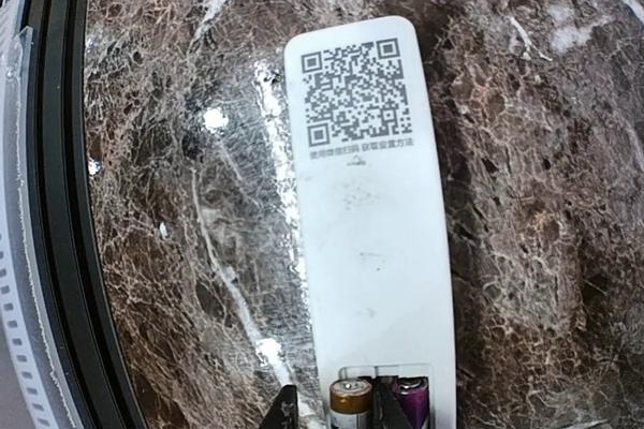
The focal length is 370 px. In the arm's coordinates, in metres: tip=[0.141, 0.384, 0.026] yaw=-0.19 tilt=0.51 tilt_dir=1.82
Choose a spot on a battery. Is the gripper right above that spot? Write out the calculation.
Battery: pixel (349, 394)
Spot straight below the gripper: (334, 399)
Offset right in the image ~ 0.007 m
Offset up in the image ~ 0.008 m
Image right, in the arm's axes = (cos(yaw), sin(yaw)) = (cos(-0.19), sin(-0.19)) = (0.982, -0.189)
Image up, in the arm's axes = (-sin(yaw), cos(yaw)) = (0.189, 0.982)
Move = offset right * image right + offset up * image up = 0.007 * (0.982, -0.189) + 0.008 * (0.189, 0.982) = (0.008, 0.007) m
Target = tip + move = (0.141, 0.384) + (0.008, 0.007) = (0.149, 0.391) m
Length of the move = sqrt(0.008**2 + 0.007**2) = 0.011 m
Lined up (within 0.02 m)? 0.011 < 0.02, so yes
